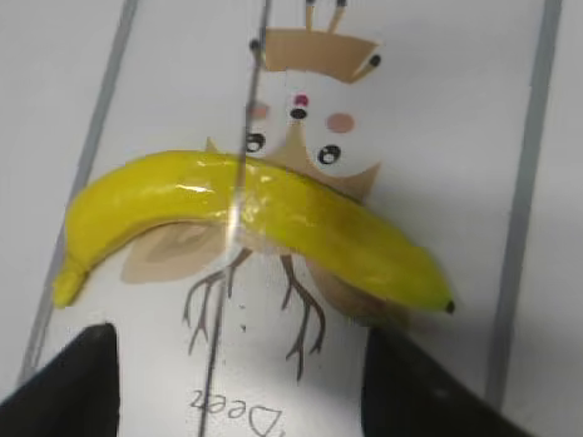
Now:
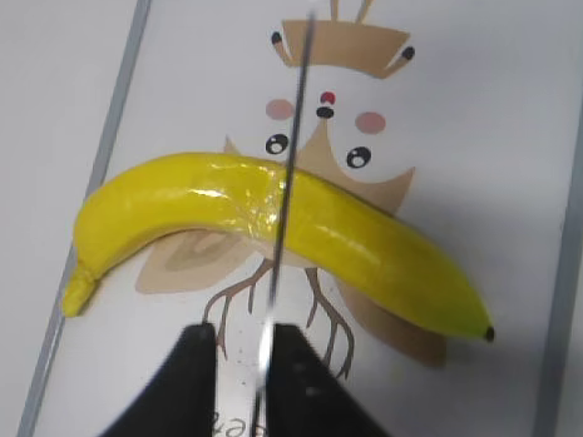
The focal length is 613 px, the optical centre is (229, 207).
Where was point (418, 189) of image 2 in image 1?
[383, 182]
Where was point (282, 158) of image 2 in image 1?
[260, 155]
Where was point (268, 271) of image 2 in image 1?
[247, 259]
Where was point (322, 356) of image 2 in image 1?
[297, 336]
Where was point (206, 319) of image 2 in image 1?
[190, 306]
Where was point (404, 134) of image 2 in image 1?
[370, 132]
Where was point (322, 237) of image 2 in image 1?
[299, 226]
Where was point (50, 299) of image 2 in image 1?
[40, 291]
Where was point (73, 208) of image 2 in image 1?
[61, 204]
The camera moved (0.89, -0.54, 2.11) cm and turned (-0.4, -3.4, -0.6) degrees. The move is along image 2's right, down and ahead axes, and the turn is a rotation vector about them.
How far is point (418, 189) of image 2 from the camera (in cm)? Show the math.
Same point in image 1: (383, 182)
Lens distortion: small
With the camera's turn undone = (383, 182) rotated by (0.4, 3.4, 0.6) degrees = (423, 179)
Parallax in y = 179 - 189 = -10 px
Pixels from centre = 179 - 207 = -28 px
Depth = (focal length * move down - pixels from centre * move ahead) / parallax = (613 * (-0.54) - (-28) * 2.11) / (-10) = (-331.02 - (-59.08)) / (-10) = -271.94 / (-10) = 27.2 cm
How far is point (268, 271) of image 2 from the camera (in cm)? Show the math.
Same point in image 1: (247, 259)
Lens distortion: small
With the camera's turn undone = (247, 259) rotated by (0.4, 3.4, 0.6) degrees = (283, 255)
Parallax in y = 255 - 271 = -16 px
Pixels from centre = 255 - 207 = 48 px
Depth = (focal length * move down - pixels from centre * move ahead) / parallax = (613 * (-0.54) - 48 * 2.11) / (-16) = (-331.02 - 101.28) / (-16) = -432.3 / (-16) = 27.0 cm
